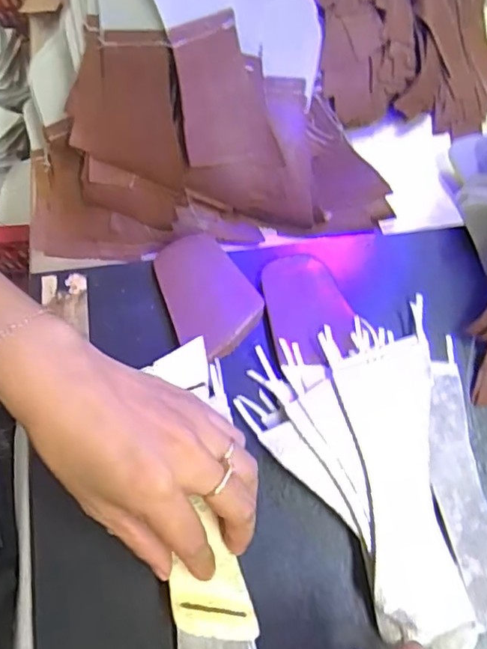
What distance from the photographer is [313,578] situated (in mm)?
339

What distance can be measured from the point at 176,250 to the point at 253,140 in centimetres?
8.9

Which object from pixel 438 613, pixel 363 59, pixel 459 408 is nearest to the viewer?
pixel 438 613

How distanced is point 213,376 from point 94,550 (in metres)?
0.12

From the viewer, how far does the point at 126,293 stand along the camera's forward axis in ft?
1.26

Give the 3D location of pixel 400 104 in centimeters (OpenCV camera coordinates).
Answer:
(11.5, -16.2, 42.1)

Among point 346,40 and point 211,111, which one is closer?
point 211,111

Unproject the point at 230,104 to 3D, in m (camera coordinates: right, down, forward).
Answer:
(-0.009, -0.143, 0.370)

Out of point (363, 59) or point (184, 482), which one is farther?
point (363, 59)

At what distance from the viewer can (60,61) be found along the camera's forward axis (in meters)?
0.40

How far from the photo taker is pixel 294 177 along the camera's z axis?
38.9 cm

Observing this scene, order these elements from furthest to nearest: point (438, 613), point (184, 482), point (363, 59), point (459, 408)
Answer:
point (363, 59)
point (459, 408)
point (438, 613)
point (184, 482)

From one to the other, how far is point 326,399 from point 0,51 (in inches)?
29.03

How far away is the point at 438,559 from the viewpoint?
322mm

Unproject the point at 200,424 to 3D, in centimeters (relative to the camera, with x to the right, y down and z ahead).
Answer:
(-2.2, 5.0, 28.9)

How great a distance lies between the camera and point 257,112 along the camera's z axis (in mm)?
376

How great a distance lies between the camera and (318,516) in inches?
13.72

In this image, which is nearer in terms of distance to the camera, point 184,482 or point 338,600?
point 184,482

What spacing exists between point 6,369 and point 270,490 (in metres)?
0.17

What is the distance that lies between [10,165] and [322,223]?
1.733ft

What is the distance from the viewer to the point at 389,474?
330 mm

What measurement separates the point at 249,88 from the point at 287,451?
23.1 cm

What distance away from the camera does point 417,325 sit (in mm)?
364
